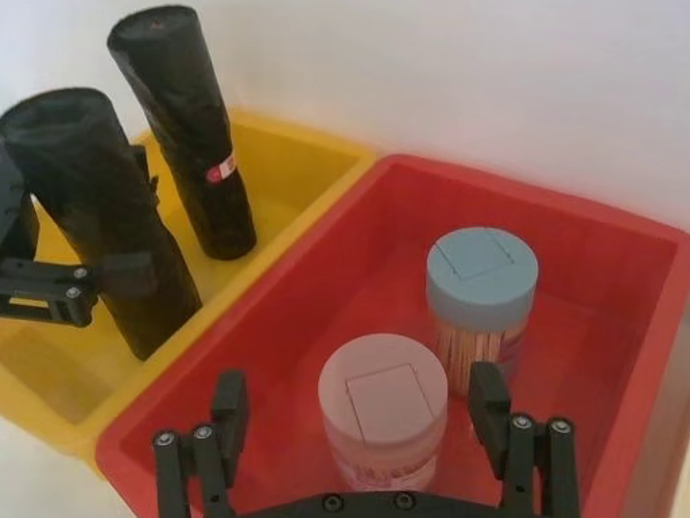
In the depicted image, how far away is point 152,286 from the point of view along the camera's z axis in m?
0.200

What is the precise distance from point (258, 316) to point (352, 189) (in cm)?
9.9

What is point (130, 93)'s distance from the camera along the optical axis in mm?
474

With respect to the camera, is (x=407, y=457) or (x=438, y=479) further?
(x=438, y=479)

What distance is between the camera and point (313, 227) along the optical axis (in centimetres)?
29.4

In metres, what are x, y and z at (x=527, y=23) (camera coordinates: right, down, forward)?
(0.087, -0.113, 0.255)

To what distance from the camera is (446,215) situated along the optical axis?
0.325 meters

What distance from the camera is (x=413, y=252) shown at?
35.6 cm

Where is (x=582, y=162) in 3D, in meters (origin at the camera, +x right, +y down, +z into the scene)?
(0.126, -0.051, 0.282)

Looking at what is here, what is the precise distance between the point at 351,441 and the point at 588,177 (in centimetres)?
19.5

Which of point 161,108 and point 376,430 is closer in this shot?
point 376,430

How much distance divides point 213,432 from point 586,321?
0.235 meters

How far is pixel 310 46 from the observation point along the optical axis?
1.105ft

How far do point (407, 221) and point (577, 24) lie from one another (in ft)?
0.483

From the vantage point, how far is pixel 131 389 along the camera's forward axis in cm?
22.7

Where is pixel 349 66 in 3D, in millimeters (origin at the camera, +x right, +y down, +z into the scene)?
(3, -119, 330)

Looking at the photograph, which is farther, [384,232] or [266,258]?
[384,232]

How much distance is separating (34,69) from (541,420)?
0.577 m

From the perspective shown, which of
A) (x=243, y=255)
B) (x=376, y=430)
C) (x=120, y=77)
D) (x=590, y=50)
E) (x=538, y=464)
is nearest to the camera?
(x=538, y=464)

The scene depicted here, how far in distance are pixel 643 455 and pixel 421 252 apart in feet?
0.552

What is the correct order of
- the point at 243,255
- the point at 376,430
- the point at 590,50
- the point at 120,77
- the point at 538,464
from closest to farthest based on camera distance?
the point at 538,464
the point at 376,430
the point at 590,50
the point at 243,255
the point at 120,77

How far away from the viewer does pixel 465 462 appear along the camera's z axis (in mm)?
256

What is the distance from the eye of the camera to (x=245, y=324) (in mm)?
255
